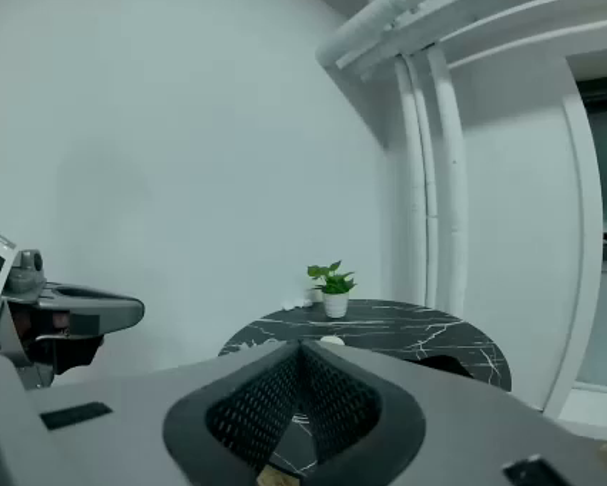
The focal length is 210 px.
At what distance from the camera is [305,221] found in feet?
3.13

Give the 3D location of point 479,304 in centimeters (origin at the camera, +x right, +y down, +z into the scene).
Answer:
(86.3, 30.5, 86.6)

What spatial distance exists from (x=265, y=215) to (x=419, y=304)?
0.85 metres

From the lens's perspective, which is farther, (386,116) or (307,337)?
(386,116)

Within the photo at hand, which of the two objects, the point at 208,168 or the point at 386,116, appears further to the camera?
the point at 386,116

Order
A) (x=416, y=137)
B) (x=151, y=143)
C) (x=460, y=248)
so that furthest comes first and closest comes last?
(x=416, y=137)
(x=460, y=248)
(x=151, y=143)

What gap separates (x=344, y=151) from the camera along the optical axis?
108.5cm

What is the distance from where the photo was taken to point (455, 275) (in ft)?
2.75

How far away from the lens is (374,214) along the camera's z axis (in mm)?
1225

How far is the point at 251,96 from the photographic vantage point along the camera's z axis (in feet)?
2.56

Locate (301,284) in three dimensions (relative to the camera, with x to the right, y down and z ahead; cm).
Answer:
(-1.0, 18.5, 95.2)

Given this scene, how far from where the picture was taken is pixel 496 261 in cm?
80.6

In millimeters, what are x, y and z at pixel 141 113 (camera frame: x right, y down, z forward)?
(-548, -436, 559)

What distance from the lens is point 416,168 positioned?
93.9 centimetres

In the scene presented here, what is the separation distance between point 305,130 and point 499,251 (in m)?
1.07

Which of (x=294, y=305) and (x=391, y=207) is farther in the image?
(x=391, y=207)

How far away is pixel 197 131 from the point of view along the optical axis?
0.68 m

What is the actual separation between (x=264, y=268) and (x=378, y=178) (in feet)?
2.91

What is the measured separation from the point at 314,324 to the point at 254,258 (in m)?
0.33

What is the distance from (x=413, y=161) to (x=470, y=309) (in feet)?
2.59

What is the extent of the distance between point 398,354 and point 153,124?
1033 millimetres

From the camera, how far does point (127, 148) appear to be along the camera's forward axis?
54.7 cm

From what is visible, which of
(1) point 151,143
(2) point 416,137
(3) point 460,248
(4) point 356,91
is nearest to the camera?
(1) point 151,143
